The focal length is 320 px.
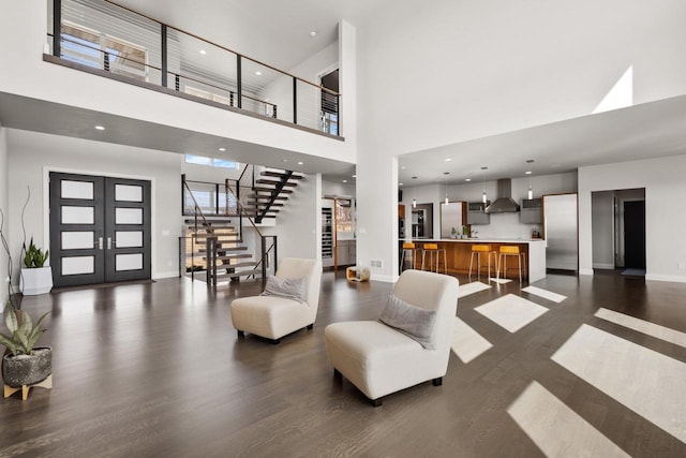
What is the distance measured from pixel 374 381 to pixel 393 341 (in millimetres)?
330

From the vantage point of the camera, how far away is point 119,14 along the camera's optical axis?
7.91m

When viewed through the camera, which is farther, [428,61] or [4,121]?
[428,61]

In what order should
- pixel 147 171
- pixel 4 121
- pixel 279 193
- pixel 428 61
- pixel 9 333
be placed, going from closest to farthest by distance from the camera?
pixel 9 333, pixel 4 121, pixel 428 61, pixel 147 171, pixel 279 193

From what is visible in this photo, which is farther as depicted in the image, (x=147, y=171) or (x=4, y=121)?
(x=147, y=171)

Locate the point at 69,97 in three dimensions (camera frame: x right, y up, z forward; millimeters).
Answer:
(-3632, 1748, 4305)

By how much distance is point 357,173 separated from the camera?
8.26m

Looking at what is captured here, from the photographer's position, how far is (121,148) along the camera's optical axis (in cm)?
793

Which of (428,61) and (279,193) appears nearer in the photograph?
(428,61)

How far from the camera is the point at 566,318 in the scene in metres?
4.48

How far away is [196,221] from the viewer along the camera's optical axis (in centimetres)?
923

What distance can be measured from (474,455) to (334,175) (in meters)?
8.66

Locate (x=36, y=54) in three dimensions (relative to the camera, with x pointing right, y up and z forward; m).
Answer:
(-3.86, 2.20, 4.09)

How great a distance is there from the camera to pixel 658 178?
25.3ft

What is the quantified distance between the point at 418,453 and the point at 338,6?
28.4ft

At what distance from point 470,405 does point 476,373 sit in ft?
1.90

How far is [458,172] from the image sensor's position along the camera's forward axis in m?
9.50

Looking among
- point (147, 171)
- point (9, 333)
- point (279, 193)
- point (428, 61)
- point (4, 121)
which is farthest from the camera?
point (279, 193)

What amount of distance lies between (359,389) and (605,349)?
2.71 m

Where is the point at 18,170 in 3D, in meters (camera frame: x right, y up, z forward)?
(-6.64, 1.21, 6.65)

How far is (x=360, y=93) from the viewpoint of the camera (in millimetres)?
8188

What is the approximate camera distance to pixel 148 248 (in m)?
8.36

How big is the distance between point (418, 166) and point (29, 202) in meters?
8.81
